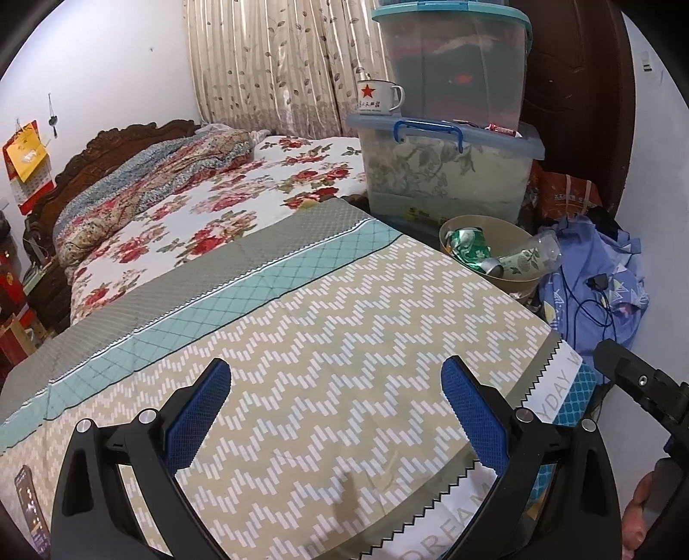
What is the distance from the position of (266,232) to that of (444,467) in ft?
1.611

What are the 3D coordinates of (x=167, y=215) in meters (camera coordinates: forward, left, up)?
(0.938, 0.737, 0.323)

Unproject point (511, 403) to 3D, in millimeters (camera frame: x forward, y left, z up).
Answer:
(196, -167, -109)

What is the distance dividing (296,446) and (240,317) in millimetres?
186

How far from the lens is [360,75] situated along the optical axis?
0.970m

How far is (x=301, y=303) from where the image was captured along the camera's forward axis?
1.091 ft

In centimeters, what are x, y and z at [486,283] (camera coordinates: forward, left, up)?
(31.5, -19.9, 0.9)

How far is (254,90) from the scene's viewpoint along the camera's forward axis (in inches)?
51.84

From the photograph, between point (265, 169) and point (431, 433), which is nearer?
point (431, 433)

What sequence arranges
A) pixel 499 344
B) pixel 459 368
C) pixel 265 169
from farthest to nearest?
pixel 265 169 > pixel 499 344 > pixel 459 368

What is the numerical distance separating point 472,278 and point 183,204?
3.781ft

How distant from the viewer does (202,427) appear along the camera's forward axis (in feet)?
0.258

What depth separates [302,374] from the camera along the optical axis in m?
0.252

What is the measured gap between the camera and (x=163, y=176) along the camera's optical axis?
118.8 cm

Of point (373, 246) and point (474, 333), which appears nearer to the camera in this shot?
point (474, 333)

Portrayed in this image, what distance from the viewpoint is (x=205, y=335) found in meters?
0.305

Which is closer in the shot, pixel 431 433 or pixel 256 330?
pixel 431 433

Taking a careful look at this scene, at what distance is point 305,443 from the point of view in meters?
0.198

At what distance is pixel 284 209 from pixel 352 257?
15.44 inches

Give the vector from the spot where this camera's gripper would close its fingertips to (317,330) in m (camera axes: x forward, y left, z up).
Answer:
(0.166, 0.023, -0.011)

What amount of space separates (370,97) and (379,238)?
0.356m

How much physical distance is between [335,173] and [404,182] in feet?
1.360

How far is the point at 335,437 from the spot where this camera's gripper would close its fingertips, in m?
0.115

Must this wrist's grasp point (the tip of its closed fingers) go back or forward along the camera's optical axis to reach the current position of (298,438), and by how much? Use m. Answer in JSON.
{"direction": "forward", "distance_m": 0.071}

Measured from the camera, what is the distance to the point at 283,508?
0.153 metres

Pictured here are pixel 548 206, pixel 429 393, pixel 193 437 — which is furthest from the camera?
pixel 548 206

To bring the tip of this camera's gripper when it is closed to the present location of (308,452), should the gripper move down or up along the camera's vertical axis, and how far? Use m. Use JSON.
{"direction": "down", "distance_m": 0.102}
